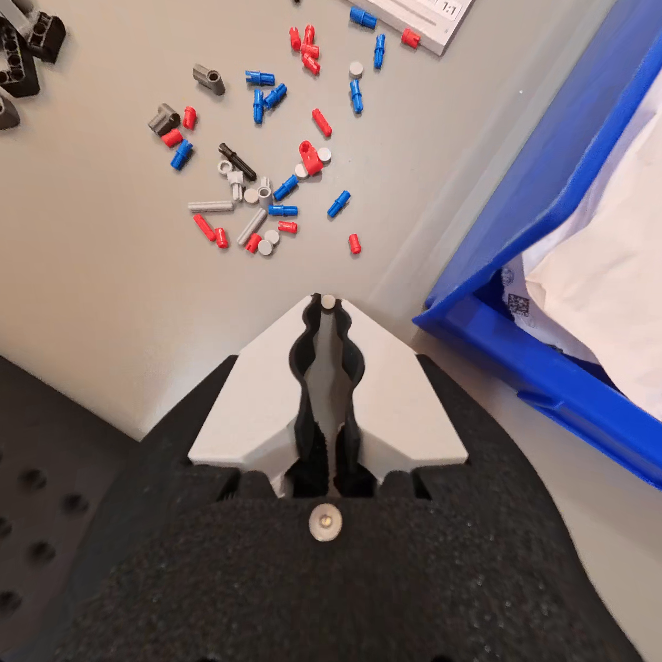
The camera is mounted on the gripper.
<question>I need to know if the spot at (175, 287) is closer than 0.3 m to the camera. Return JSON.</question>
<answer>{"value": true}</answer>
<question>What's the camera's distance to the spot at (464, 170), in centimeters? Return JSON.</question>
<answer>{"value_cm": 16.3}</answer>
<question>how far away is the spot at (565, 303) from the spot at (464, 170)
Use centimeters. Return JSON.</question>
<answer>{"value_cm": 10.7}</answer>
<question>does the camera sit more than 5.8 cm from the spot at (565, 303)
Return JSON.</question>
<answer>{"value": true}</answer>
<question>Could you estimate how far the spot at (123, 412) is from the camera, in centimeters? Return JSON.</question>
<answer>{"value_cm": 14.5}</answer>
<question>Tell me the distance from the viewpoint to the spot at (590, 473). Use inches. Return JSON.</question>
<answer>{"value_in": 6.2}</answer>
